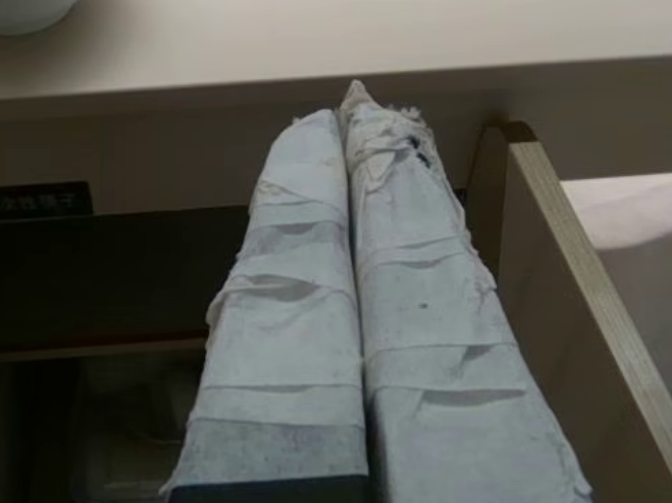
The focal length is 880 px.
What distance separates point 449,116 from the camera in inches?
17.16

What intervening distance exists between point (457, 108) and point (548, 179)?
0.179 feet

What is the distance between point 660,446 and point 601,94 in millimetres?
171

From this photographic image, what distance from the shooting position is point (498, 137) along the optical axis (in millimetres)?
440

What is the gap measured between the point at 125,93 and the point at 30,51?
53mm

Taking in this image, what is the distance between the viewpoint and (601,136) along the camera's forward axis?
0.47 m

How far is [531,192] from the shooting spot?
42.4cm

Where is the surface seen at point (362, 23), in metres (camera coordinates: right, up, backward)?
(0.012, 0.111, -0.423)

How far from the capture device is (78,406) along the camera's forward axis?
93.4 cm

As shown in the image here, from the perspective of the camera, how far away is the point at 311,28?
420 mm

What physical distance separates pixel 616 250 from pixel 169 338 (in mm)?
390

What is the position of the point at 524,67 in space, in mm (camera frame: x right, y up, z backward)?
(88, 87, -414)

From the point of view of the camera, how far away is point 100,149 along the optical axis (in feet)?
1.40

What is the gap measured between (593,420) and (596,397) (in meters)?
0.01

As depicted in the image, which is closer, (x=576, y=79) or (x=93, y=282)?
(x=576, y=79)

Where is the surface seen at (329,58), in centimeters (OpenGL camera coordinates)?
(-0.4, 9.1, -40.8)

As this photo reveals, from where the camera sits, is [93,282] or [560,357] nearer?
[560,357]

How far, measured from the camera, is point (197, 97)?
15.69 inches

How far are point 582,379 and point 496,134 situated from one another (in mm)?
123

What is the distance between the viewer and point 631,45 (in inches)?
16.70
